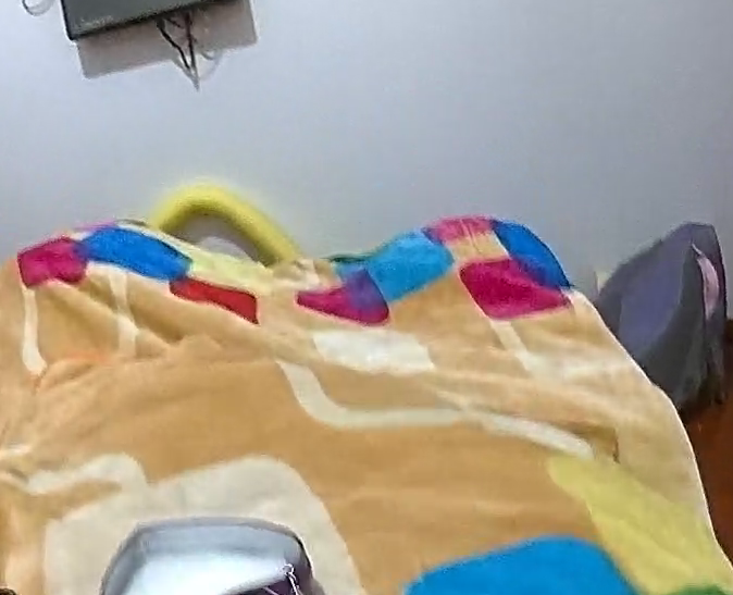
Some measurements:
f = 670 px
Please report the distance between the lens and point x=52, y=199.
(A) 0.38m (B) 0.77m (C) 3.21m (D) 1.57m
D
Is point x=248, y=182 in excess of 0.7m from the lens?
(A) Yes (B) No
A
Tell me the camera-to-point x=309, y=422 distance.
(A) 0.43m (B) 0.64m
A
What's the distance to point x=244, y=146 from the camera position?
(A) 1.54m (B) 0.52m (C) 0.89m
A
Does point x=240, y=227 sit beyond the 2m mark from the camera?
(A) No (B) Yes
A
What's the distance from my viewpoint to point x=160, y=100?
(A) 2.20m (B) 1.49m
B
